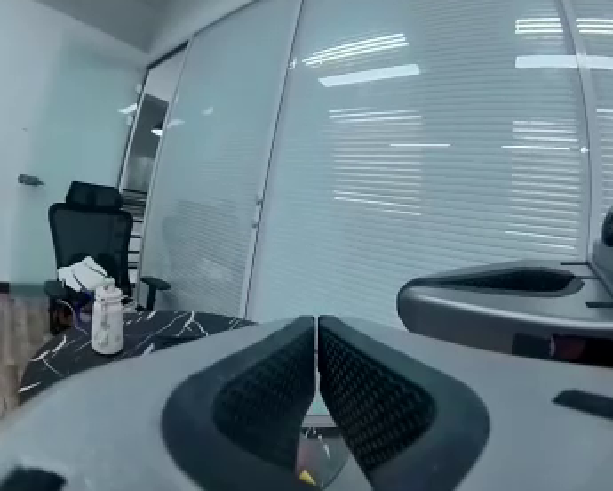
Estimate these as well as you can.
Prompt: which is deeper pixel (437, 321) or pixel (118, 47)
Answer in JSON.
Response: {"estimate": "pixel (118, 47)"}

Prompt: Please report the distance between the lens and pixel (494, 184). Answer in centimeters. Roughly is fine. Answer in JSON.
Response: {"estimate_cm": 64}

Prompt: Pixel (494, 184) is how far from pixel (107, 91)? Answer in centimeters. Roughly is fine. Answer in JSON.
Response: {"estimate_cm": 302}

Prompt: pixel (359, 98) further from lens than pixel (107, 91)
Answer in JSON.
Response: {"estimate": false}

